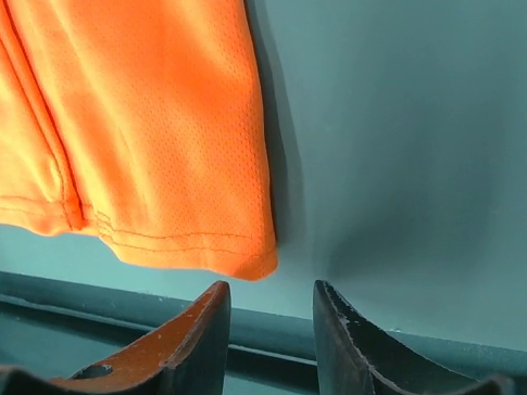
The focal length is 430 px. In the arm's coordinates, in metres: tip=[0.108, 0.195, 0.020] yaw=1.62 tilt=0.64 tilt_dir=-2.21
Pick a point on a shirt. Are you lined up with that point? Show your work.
Shirt: at (151, 129)
Where the gripper would land, going straight down: (289, 270)
Error right in the picture ≈ -0.044 m
Error up in the picture ≈ 0.050 m
Picture right, in the arm's axes = (cos(yaw), sin(yaw)) = (cos(1.62), sin(1.62)) = (-0.049, 0.999)
Picture up, in the arm's axes = (-sin(yaw), cos(yaw)) = (-0.999, -0.049)
Move = error right × picture right + error up × picture up = -0.044 × (-0.049, 0.999) + 0.050 × (-0.999, -0.049) = (-0.048, -0.046) m
Target = tip + move = (0.108, 0.195) + (-0.048, -0.046) = (0.060, 0.149) m
Length of the move = √((-0.048)² + (-0.046)²) = 0.066 m
Lined up (within 0.02 m)? 0.066 ≥ 0.02, so no
